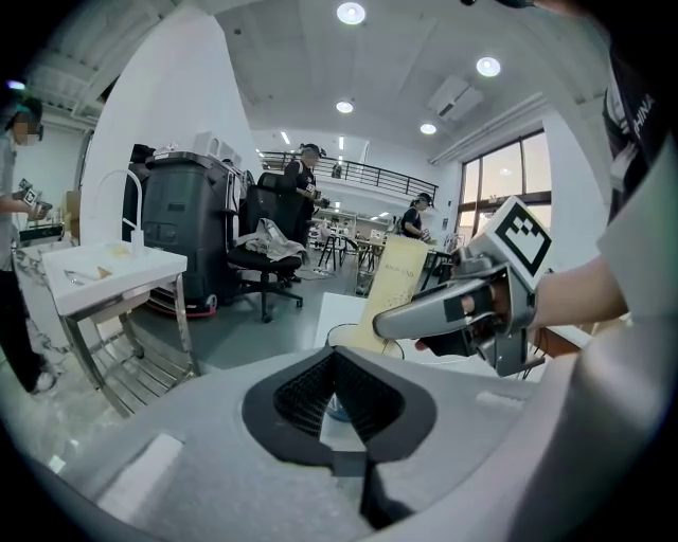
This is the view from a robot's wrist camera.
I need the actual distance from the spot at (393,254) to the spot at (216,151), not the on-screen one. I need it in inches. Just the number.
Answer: 114.8
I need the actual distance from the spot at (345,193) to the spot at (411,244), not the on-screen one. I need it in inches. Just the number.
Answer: 244.4
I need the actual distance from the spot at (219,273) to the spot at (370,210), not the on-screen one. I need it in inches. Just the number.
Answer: 232.8
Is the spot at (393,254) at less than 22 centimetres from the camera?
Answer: yes
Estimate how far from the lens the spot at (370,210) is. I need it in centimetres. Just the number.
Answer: 599.5
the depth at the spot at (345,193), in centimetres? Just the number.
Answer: 568.3
